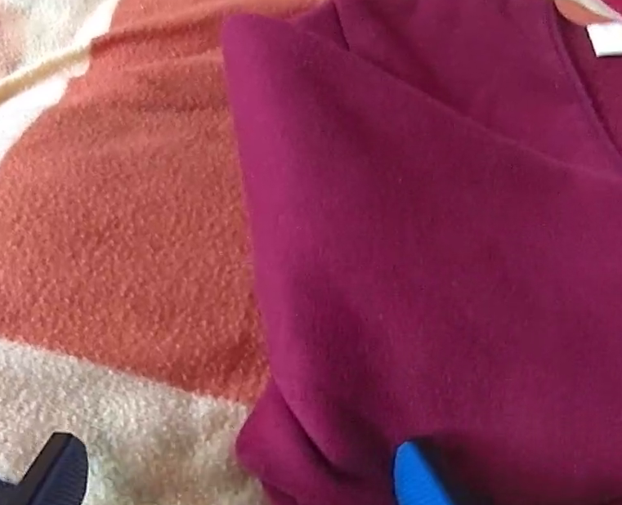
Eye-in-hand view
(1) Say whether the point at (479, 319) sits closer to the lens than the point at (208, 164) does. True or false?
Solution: True.
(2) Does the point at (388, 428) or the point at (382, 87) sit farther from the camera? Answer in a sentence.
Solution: Of the point at (388, 428) and the point at (382, 87), the one with the larger depth is the point at (382, 87).
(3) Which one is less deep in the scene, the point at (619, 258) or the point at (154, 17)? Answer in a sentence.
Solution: Of the point at (619, 258) and the point at (154, 17), the one in front from the camera's view is the point at (619, 258).
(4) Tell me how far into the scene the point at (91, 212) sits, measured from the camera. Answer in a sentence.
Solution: From the viewpoint of this photo, the point at (91, 212) is 14.8 cm away.
